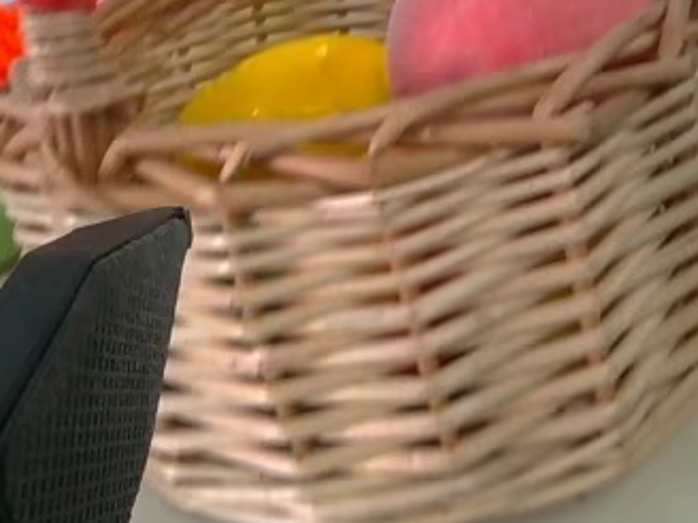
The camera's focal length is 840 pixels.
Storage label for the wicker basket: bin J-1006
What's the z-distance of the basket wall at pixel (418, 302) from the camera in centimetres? 16.7 cm
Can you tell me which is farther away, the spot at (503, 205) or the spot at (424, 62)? the spot at (424, 62)
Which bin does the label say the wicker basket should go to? J-1006
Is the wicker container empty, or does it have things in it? It has things in it
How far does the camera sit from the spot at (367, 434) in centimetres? 18.3 cm
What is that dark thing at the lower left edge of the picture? A black, textured gripper finger
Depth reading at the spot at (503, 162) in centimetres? 15.7 cm
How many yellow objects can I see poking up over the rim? One
